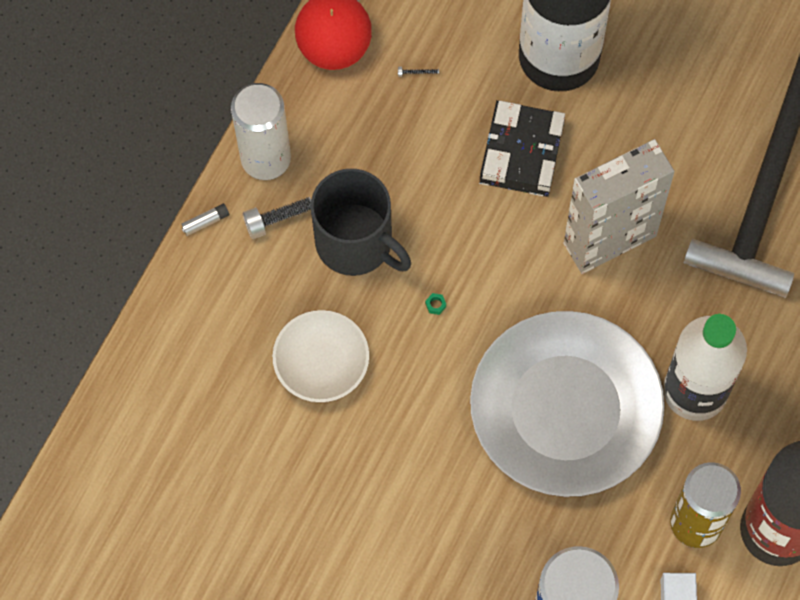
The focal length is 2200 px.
Tell me the distance from the viewpoint to the battery seen at (205, 219). (in metres) Roughly is fine. Just the number.
=> 2.3
Tell me the distance from the camera to the surface at (639, 356). (in metres) Roughly is fine. Just the number.
=> 2.2
Is the can seen at (261, 131) farther from the camera than the surface at (276, 31)? Return a boolean.
=> False
what depth is the bowl seen at (320, 356) at
(in metres) Roughly is fine. Just the number.
=> 2.2
So how far away from us is the surface at (568, 473) in this picture, in metres? Roughly is fine. Just the number.
=> 2.2
If you stretched a string from the battery seen at (205, 219) straight to the bowl seen at (320, 356), how long would it be, in metres? Roughly is fine. Just the number.
=> 0.2
Camera distance of the bolt seen at (272, 216), in metres? Roughly is fine. Just the number.
=> 2.3
How far is the surface at (682, 96) from where the picture was taken, in metres? Roughly is fine. Just the number.
=> 2.3
